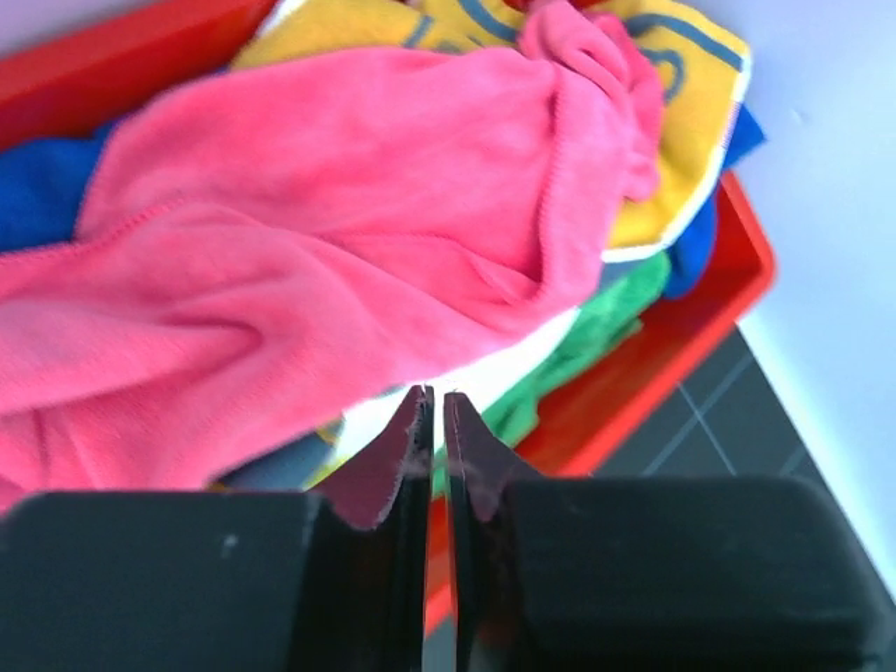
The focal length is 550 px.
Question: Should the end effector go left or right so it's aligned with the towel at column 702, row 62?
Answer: right

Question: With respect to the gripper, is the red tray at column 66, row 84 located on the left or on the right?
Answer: left

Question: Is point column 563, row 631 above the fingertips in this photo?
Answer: no

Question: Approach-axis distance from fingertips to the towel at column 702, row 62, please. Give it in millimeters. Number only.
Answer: 245

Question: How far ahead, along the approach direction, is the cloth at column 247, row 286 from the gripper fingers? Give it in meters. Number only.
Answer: 0.068

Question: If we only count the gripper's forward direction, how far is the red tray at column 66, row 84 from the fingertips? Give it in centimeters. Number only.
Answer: 13.3

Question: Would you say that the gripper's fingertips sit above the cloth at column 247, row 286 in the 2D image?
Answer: no

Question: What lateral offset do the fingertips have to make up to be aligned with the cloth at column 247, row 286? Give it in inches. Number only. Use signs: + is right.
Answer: -2.9

